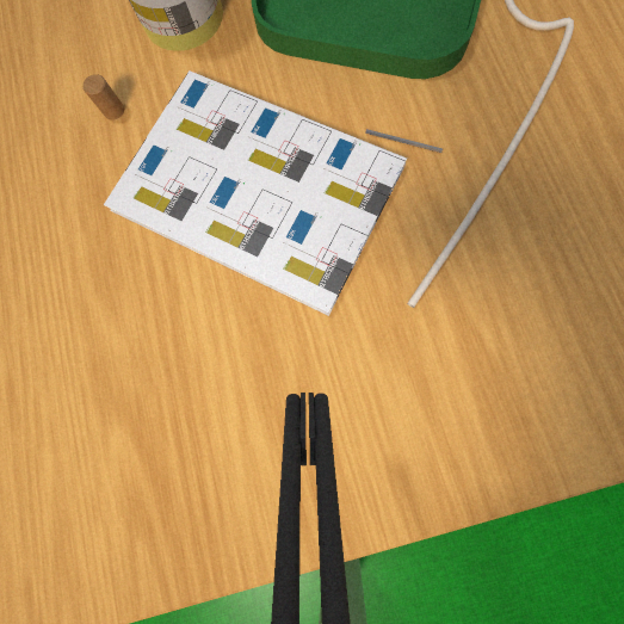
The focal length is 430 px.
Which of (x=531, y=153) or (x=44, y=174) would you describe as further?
(x=44, y=174)

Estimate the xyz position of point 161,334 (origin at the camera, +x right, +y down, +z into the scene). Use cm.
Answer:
(-10.7, 1.6, 30.3)

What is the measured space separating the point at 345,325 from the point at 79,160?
0.249m

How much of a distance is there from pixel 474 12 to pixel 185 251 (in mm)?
281

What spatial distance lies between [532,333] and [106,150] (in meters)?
0.346

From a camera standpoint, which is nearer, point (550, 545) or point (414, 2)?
point (414, 2)

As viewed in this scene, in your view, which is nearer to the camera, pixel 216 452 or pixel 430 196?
pixel 216 452

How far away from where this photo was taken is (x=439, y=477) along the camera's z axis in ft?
0.887

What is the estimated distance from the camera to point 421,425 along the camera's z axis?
0.912 feet

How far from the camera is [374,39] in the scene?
0.342 metres

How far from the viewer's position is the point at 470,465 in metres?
0.271

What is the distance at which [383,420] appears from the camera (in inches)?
11.03

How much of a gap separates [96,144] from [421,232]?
265mm

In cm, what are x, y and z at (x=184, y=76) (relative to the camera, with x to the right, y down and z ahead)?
(-10.5, -19.3, 35.0)

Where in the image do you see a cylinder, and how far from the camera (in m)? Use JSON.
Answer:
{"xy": [103, 97], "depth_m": 0.321}

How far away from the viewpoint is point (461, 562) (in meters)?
1.088

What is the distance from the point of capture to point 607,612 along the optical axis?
1043mm

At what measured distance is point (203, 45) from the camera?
0.355 meters

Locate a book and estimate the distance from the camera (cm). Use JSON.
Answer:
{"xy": [258, 190], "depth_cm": 31.1}
